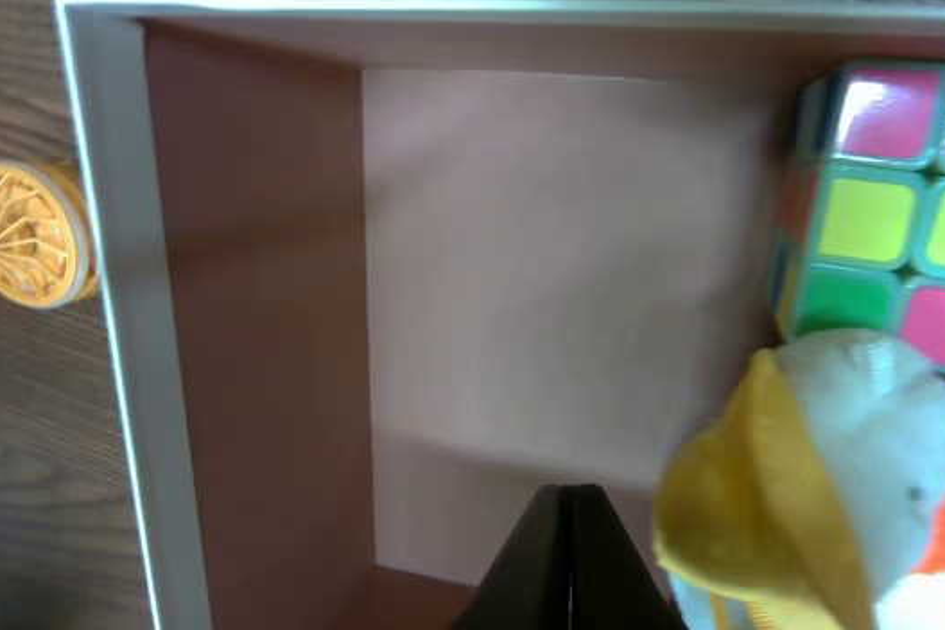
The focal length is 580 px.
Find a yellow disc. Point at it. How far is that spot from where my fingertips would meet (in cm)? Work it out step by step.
Where the fingertips would meet: pixel (560, 518), depth ≈ 9.5 cm
Yellow disc: pixel (42, 246), depth ≈ 19.9 cm
Ahead = object depth - fingertip depth = 19.9 - 9.5 = 10.4 cm
Right of the fingertips ≈ -17.9 cm
Down from the fingertips ≈ -5.5 cm
Straight-line distance = sqrt(ahead^2 + right^2 + down^2) = sqrt(10.4^2 + (-17.9)^2 + (-5.5)^2) = 21.4 cm
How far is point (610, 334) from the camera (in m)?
0.185
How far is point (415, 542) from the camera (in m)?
0.226
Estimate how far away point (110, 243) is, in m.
0.108
